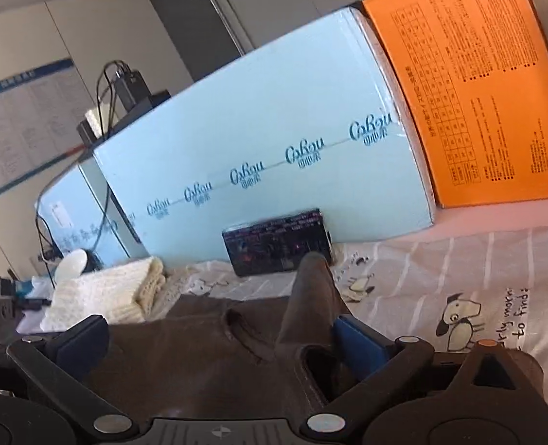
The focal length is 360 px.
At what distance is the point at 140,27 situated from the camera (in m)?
2.984

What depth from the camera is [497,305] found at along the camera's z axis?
23.5cm

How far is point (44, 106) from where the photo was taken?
86.31 inches

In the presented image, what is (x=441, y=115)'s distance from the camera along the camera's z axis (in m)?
0.400

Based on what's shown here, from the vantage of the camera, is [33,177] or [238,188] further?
[33,177]

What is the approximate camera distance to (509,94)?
0.328m

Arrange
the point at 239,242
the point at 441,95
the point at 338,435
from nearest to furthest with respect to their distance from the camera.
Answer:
the point at 338,435 < the point at 441,95 < the point at 239,242

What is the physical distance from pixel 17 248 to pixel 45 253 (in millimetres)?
1340

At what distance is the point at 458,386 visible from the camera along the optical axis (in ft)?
0.218

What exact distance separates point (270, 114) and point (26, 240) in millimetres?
2286

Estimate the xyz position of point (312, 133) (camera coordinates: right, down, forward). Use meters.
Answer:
(0.048, -0.106, 0.427)

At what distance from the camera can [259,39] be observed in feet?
13.201

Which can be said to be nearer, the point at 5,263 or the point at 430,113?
the point at 430,113

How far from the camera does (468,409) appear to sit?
0.058 m

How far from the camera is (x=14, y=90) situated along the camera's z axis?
6.601 feet

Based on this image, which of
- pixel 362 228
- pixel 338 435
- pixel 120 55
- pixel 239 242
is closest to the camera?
pixel 338 435

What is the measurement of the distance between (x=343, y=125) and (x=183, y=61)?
11.393 ft

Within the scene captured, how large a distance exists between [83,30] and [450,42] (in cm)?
317.6

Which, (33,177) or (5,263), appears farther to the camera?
(33,177)

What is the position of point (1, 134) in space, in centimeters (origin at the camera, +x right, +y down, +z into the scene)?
(-183.7, -63.3, 191.8)

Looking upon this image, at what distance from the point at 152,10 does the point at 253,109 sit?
358.2 centimetres

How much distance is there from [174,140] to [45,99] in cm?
243.3

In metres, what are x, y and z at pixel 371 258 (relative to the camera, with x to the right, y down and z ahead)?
(0.116, 0.041, 0.421)
